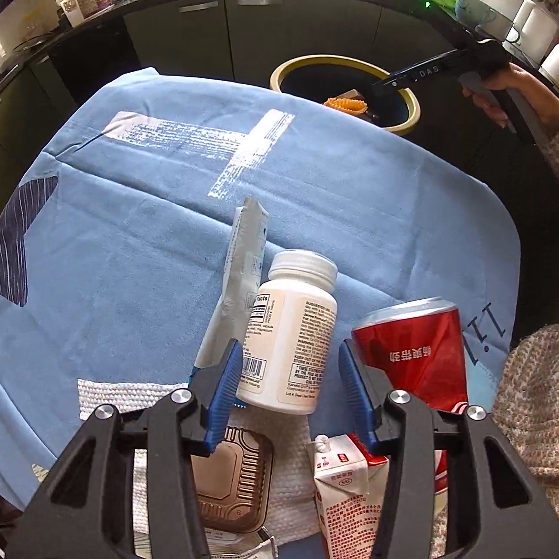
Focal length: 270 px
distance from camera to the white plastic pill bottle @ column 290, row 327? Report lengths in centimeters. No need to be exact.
12 centimeters

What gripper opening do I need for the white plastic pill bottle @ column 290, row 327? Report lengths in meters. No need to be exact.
0.04 meters

